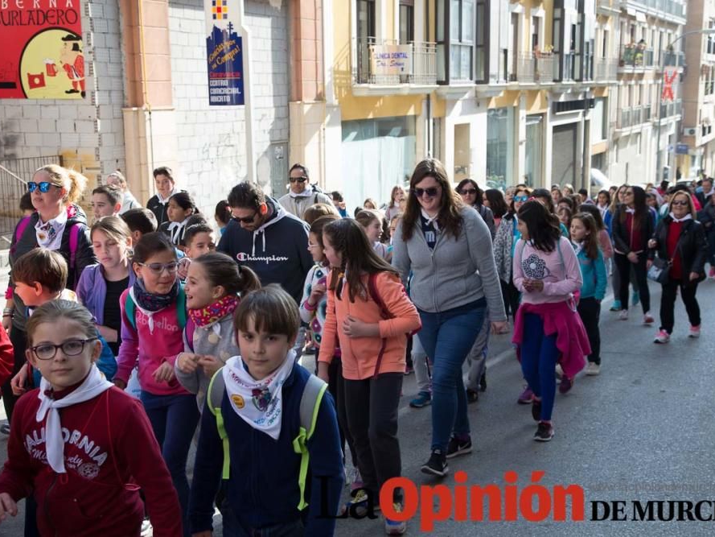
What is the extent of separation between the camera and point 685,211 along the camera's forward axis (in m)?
9.70

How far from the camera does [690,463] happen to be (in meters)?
5.81

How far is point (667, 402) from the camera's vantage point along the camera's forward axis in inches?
285

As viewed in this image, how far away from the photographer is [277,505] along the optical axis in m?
3.01

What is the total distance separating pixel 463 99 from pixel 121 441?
2342 centimetres

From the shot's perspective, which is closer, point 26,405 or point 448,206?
point 26,405

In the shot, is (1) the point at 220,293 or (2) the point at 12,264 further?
(2) the point at 12,264

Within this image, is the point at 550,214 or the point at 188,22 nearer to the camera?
the point at 550,214

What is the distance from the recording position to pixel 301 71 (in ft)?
58.4

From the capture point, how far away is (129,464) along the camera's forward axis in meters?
2.97

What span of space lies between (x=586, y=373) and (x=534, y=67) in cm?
2407

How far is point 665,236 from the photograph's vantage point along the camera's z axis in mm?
9723

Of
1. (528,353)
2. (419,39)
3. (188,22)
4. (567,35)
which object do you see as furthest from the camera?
(567,35)

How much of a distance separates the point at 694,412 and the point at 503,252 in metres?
2.63

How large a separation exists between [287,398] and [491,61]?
81.5ft

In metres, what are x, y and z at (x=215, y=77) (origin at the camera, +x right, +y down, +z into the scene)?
(-2.08, -2.79, 12.38)

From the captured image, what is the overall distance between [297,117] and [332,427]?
15.4 meters

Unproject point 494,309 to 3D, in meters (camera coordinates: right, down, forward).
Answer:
(0.89, 0.27, 5.53)

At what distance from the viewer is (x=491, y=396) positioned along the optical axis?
7.50 metres

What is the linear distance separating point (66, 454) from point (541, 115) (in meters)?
31.3

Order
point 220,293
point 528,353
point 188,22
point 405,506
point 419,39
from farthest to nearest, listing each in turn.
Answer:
point 419,39
point 188,22
point 528,353
point 405,506
point 220,293

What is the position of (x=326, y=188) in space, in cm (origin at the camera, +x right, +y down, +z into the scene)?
(-69, -179, 1901)

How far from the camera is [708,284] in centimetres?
1433
